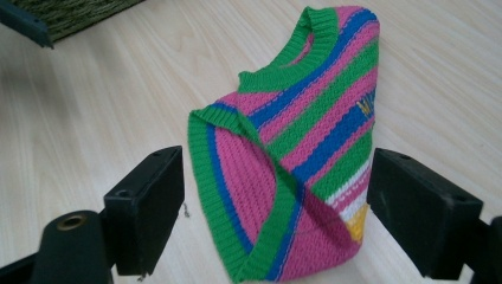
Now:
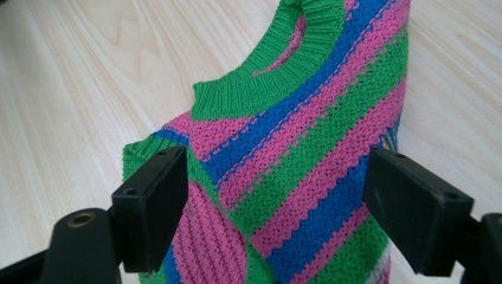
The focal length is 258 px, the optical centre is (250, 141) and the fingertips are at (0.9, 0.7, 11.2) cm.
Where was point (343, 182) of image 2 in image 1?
[340, 124]
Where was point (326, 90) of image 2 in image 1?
[327, 73]
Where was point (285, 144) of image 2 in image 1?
[302, 107]
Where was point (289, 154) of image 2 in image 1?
[304, 112]
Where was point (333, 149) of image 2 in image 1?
[333, 106]
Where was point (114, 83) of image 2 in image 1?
[178, 76]
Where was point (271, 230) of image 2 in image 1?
[294, 156]
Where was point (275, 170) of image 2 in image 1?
[295, 122]
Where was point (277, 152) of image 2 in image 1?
[297, 111]
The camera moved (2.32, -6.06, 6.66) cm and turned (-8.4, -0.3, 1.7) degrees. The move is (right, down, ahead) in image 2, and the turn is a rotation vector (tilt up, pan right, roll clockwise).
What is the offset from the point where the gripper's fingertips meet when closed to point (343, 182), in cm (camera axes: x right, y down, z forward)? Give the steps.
In image 1: (340, 124)
Lens distortion: small
With the camera's turn undone = (340, 124) rotated by (8.4, 0.3, -1.7) degrees = (342, 83)
Parallax in y = 83 - 182 = -99 px
Pixels from centre = 83 - 141 = -58 px
Depth = (focal length · move down - pixels from centre · move ahead) / parallax = (258 · (-6.06) - (-58) · 6.66) / (-99) = (-1563.48 - (-386.28)) / (-99) = -1177.2 / (-99) = 11.9 cm
Right of the camera = (x - centre x) · depth / focal length = (343 - 250) · 11.9 / 258 = 4.3 cm
Down from the camera = (y - centre y) · depth / focal length = (182 - 141) · 11.9 / 258 = 1.9 cm
From the fingertips = (right, down, depth) - fingertips = (4.3, 1.9, 11.9) - (0.9, 0.7, 11.2) = (3.4, 1.2, 0.7) cm
Between the fingers? maybe
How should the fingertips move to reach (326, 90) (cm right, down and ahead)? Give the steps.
In image 1: (327, 73)
Lens distortion: small
With the camera's turn undone = (327, 73) rotated by (8.4, 0.3, -1.7) degrees = (330, 28)
Parallax in y = 28 - 90 = -62 px
Pixels from centre = 28 - 141 = -113 px
Depth = (focal length · move down - pixels from centre · move ahead) / parallax = (258 · (-6.06) - (-113) · 6.66) / (-62) = (-1563.48 - (-752.58)) / (-62) = -810.9 / (-62) = 13.1 cm
Right of the camera = (x - centre x) · depth / focal length = (326 - 250) · 13.1 / 258 = 3.9 cm
Down from the camera = (y - centre y) · depth / focal length = (90 - 141) · 13.1 / 258 = -2.6 cm
From the fingertips = (right, down, depth) - fingertips = (3.9, -2.6, 13.1) - (0.9, 0.7, 11.2) = (3.0, -3.3, 1.9) cm
Between the fingers? no
